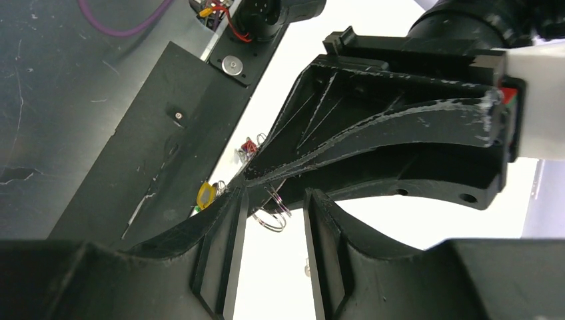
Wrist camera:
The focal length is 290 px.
viewer distance to the spot at (299, 44) ... 47.6 cm
viewer distance to the spot at (342, 181) ... 16.3 cm
viewer distance to the spot at (433, 31) ... 14.7 cm
